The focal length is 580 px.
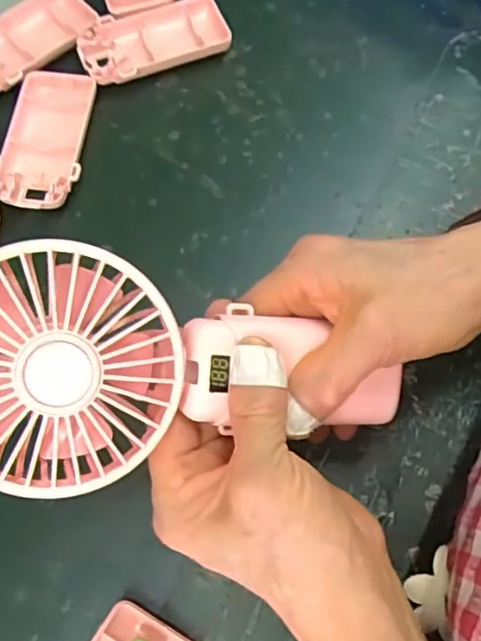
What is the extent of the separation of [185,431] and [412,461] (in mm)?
139

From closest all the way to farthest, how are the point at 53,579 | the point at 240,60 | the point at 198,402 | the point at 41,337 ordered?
1. the point at 41,337
2. the point at 198,402
3. the point at 53,579
4. the point at 240,60

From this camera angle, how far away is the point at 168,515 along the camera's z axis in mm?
215

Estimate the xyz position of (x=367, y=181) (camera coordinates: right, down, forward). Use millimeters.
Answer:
(78, -85, 365)

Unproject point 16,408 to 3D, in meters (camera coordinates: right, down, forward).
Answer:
(-0.075, 0.030, 0.192)

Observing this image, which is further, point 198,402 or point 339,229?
point 339,229

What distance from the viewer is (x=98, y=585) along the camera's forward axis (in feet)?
0.93

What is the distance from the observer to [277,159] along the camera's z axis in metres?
0.37

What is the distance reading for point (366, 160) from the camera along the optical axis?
0.37 m

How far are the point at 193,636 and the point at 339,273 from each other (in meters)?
0.19

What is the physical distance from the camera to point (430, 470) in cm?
30.3

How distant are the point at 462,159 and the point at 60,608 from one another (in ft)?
1.14

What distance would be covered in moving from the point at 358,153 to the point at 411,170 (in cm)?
3.4

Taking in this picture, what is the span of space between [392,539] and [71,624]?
0.542 feet

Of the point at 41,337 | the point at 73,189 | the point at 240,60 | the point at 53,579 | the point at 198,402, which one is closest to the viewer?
the point at 41,337

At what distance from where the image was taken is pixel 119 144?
0.37 metres

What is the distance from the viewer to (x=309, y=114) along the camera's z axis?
1.264 ft

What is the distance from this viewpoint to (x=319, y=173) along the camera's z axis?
368 millimetres

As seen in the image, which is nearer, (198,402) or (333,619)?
(333,619)

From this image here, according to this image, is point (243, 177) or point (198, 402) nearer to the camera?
point (198, 402)

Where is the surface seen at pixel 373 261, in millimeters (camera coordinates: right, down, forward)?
(51, -22, 225)

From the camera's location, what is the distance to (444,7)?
0.42 metres

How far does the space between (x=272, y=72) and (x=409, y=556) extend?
0.31 m
